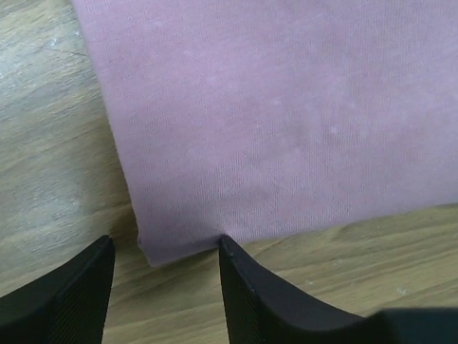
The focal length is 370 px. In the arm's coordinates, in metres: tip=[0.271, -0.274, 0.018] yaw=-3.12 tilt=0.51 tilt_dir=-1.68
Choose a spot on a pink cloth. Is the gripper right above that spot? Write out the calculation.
Pink cloth: at (283, 98)
Going straight down, the gripper lands at: (163, 242)
Offset right in the image ≈ 0.043 m
Offset up in the image ≈ 0.056 m
Image right, in the arm's axes = (cos(yaw), sin(yaw)) = (cos(-3.12), sin(-3.12)) = (-1.000, -0.022)
Image up, in the arm's axes = (-sin(yaw), cos(yaw)) = (0.022, -1.000)
Move = offset right × image right + offset up × image up = 0.043 × (-1.000, -0.022) + 0.056 × (0.022, -1.000) = (-0.042, -0.057) m
Target = tip + move = (0.271, -0.274) + (-0.042, -0.057) = (0.229, -0.331) m
Distance to move = √((-0.042)² + (-0.057)²) = 0.071 m
Lined up (within 0.02 m)? 0.071 ≥ 0.02, so no
